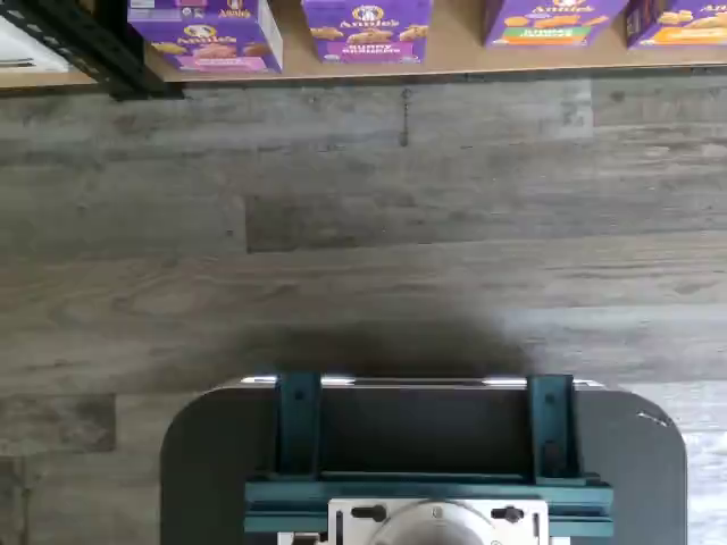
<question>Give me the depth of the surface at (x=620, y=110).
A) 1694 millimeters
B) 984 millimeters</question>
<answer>B</answer>
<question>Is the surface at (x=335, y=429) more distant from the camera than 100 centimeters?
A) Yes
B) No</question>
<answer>B</answer>
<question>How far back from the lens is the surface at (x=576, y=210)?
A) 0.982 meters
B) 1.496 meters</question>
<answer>A</answer>
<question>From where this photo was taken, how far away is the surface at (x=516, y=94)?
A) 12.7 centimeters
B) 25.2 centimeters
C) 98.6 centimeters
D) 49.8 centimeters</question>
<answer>C</answer>
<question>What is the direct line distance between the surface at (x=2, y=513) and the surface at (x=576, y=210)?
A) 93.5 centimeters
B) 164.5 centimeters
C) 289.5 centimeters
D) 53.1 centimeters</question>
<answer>A</answer>
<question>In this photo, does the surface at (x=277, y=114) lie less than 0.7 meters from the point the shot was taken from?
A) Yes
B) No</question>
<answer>B</answer>
